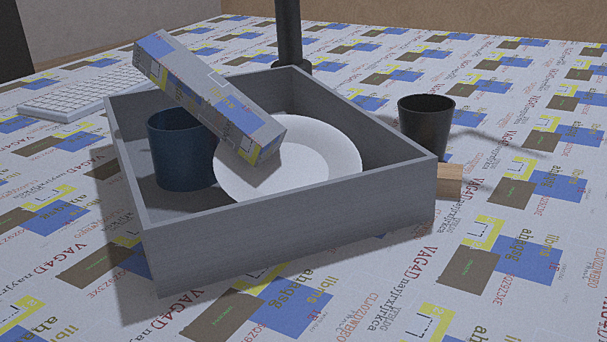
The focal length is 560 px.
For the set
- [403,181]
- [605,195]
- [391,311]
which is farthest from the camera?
[605,195]

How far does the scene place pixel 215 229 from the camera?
508mm

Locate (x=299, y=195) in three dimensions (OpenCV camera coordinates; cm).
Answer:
(-0.3, 2.3, 53.0)

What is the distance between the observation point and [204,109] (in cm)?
64.0

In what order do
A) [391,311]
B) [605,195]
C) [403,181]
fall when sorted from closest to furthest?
1. [391,311]
2. [403,181]
3. [605,195]

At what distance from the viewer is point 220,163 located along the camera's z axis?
628 millimetres

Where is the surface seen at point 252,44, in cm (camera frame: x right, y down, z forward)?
(-12.4, -30.5, 135.2)

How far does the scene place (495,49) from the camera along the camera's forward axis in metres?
1.20

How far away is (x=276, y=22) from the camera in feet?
3.35

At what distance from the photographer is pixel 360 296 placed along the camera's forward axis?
0.50m

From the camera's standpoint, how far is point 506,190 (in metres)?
0.66

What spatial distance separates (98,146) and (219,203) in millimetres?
284

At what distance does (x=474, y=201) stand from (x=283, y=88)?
394 mm

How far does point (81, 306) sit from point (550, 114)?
2.329 ft

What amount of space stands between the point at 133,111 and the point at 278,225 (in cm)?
40.1

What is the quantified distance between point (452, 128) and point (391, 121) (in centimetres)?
9.4

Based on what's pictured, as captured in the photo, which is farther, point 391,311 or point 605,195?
point 605,195

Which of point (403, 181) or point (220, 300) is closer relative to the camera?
point (220, 300)

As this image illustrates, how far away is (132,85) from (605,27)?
98.0 cm

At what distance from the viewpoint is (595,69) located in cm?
104.2

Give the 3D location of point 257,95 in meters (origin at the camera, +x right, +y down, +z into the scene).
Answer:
(-0.073, -0.121, 0.900)

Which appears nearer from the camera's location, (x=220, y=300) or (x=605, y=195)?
(x=220, y=300)

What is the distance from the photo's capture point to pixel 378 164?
0.69 metres
